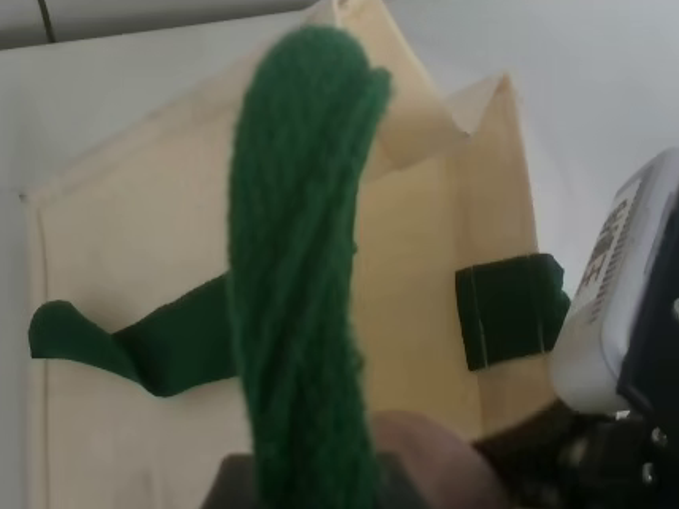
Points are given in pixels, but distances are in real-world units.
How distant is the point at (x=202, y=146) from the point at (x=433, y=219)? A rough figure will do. 5 inches
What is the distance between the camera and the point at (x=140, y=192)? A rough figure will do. 19 inches
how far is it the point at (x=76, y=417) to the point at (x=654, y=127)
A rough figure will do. 13 inches
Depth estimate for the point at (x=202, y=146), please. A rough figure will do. 19 inches
